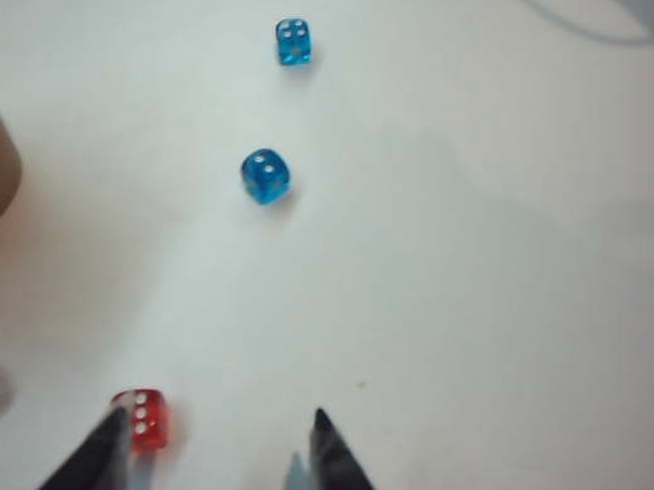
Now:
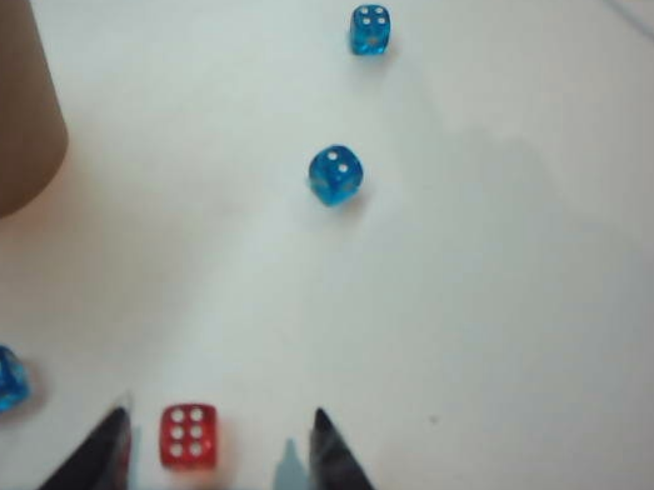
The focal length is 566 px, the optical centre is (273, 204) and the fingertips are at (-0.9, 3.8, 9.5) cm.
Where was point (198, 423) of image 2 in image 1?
[142, 405]
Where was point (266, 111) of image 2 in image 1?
[201, 123]
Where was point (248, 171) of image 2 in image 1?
[187, 179]
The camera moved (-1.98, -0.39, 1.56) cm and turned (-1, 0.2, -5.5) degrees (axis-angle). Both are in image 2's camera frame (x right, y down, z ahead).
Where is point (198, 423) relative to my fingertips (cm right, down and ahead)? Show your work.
Match in image 1: (142, 405)
Lens distortion: small
Corrected for the turn = (142, 405) rotated by (1, -0.2, 5.5) degrees = (123, 381)
Parallax in x = 123 - 198 = -75 px
Pixels from centre = 123 - 273 = -150 px
Depth = (focal length · move right - pixels from centre · move ahead) / parallax = (566 · (-1.98) - (-150) · 1.56) / (-75) = (-1120.68 - (-234)) / (-75) = -886.68 / (-75) = 11.8 cm
Right of the camera = (x - centre x) · depth / focal length = (198 - 273) · 11.8 / 566 = -1.6 cm
Down from the camera = (y - centre y) · depth / focal length = (423 - 204) · 11.8 / 566 = 4.6 cm
Offset = (right, down, depth) - fingertips = (-1.6, 4.6, 11.8) - (-0.9, 3.8, 9.5) = (-0.7, 0.8, 2.3) cm
Between the fingers? no
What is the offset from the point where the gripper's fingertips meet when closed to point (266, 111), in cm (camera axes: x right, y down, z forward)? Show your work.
Match in image 1: (201, 123)
Lens distortion: small
Corrected for the turn = (201, 123) rotated by (1, -0.2, 5.5) degrees = (207, 106)
Parallax in x = 207 - 266 = -59 px
Pixels from centre = 207 - 273 = -66 px
Depth = (focal length · move right - pixels from centre · move ahead) / parallax = (566 · (-1.98) - (-66) · 1.56) / (-59) = (-1120.68 - (-102.96)) / (-59) = -1017.72 / (-59) = 17.2 cm
Right of the camera = (x - centre x) · depth / focal length = (266 - 273) · 17.2 / 566 = -0.2 cm
Down from the camera = (y - centre y) · depth / focal length = (111 - 204) · 17.2 / 566 = -2.8 cm
Offset = (right, down, depth) - fingertips = (-0.2, -2.8, 17.2) - (-0.9, 3.8, 9.5) = (0.7, -6.6, 7.7) cm
Between the fingers? no
